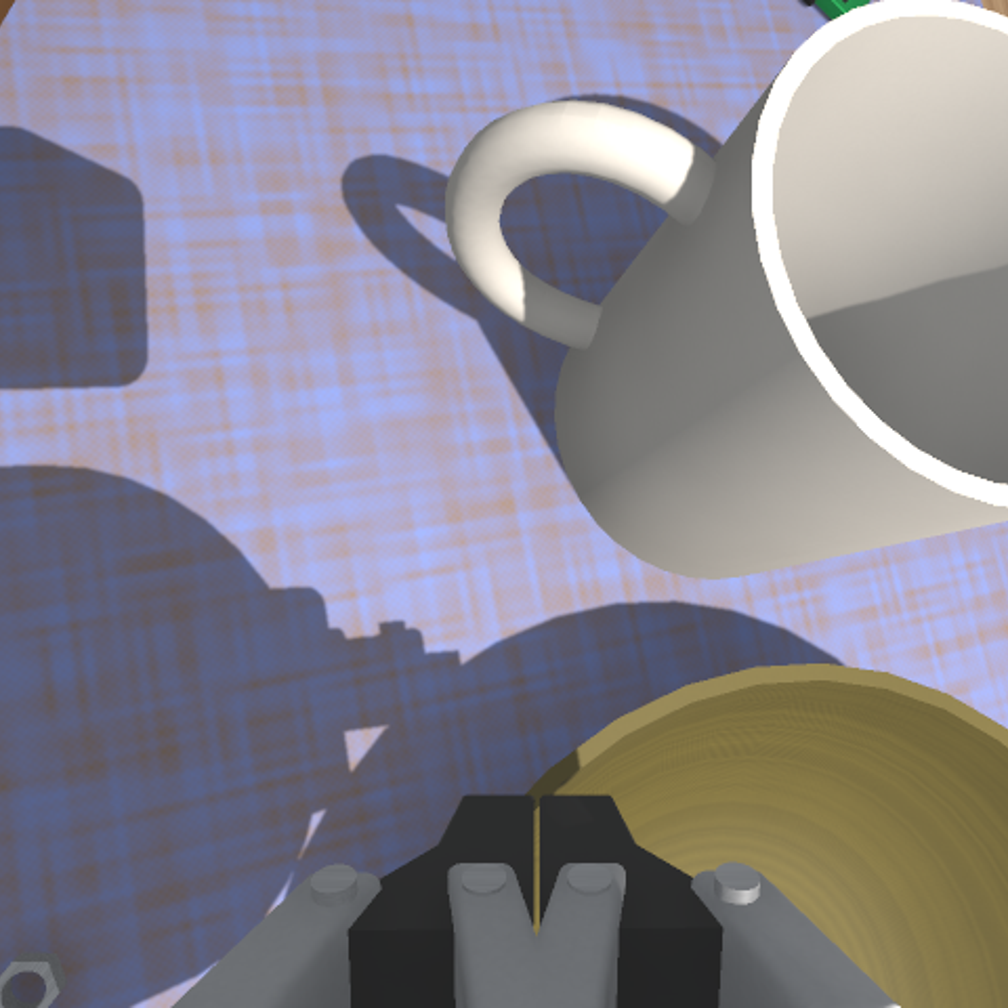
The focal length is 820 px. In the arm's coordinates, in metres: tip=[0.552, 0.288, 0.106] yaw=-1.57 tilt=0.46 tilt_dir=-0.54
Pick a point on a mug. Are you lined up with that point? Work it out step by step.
Mug: at (906, 265)
Spot straight below the gripper: (453, 766)
Error right in the picture: about 0.086 m
Error up in the picture: about 0.104 m
Picture right, in the arm's axes = (cos(yaw), sin(yaw)) = (cos(-1.57), sin(-1.57)) = (0.001, -1.000)
Picture up, in the arm's axes = (-sin(yaw), cos(yaw)) = (1.000, 0.001)
Move = error right * picture right + error up * picture up = 0.086 * (0.001, -1.000) + 0.104 * (1.000, 0.001) = (0.104, -0.086) m
New position = tip + move = (0.552, 0.288) + (0.104, -0.086) = (0.656, 0.202) m
Length of the move = sqrt(0.104^2 + (-0.086)^2) = 0.135 m
Lined up (within 0.02 m)? 0.135 >= 0.02, so no
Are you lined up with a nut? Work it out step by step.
Nut: at (34, 964)
Spot straight below the gripper: (453, 766)
Error right in the picture: about -0.072 m
Error up in the picture: about -0.030 m
Picture right, in the arm's axes = (cos(yaw), sin(yaw)) = (cos(-1.57), sin(-1.57)) = (0.001, -1.000)
Picture up, in the arm's axes = (-sin(yaw), cos(yaw)) = (1.000, 0.001)
Move = error right * picture right + error up * picture up = -0.072 * (0.001, -1.000) + (-0.030) * (1.000, 0.001) = (-0.030, 0.072) m
New position = tip + move = (0.552, 0.288) + (-0.030, 0.072) = (0.522, 0.360) m
Length of the move = sqrt((-0.030)^2 + 0.072^2) = 0.078 m
Lined up (within 0.02 m)? 0.078 >= 0.02, so no
